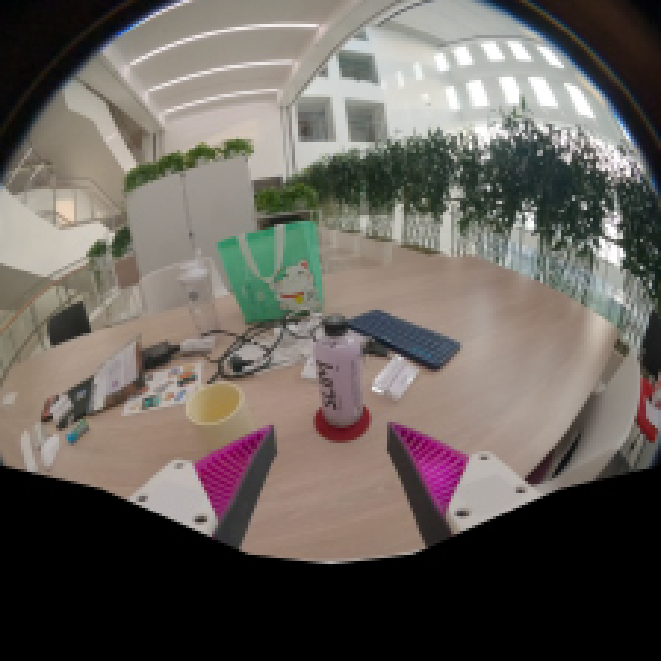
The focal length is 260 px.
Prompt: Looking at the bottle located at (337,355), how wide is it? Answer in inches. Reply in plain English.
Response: It measures about 2.3 inches.

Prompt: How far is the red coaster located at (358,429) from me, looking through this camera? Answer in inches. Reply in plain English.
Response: That's 14.9 inches.

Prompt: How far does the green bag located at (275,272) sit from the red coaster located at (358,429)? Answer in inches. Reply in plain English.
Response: Straight line: 18.1 inches.

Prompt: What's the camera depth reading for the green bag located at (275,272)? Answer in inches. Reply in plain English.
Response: That's 26.2 inches.

